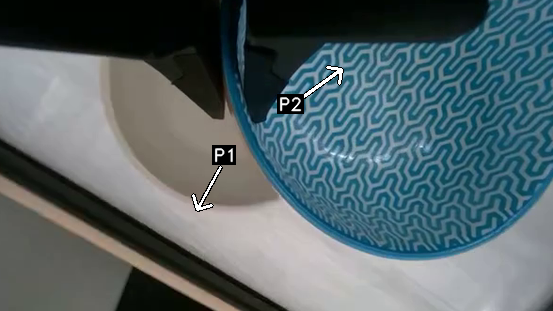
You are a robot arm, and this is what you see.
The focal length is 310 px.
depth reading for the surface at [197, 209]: 12.4 inches
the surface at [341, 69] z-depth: 5.3 inches
